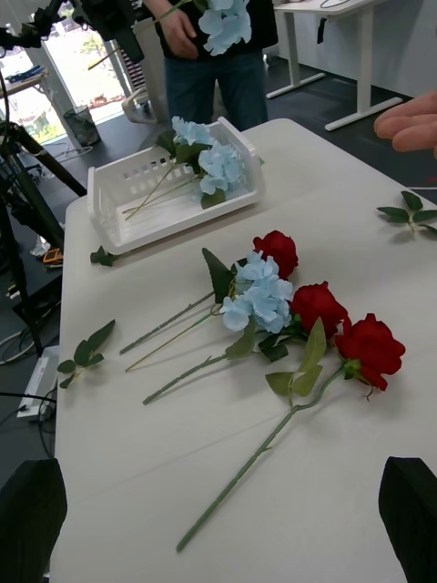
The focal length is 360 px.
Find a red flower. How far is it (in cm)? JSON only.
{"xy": [309, 304], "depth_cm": 48.4}
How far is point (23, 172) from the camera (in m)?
1.046
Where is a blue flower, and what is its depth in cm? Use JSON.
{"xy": [184, 132], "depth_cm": 79.1}
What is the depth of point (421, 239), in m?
0.589
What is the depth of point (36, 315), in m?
1.869
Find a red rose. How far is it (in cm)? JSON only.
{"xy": [375, 347], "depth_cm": 39.9}
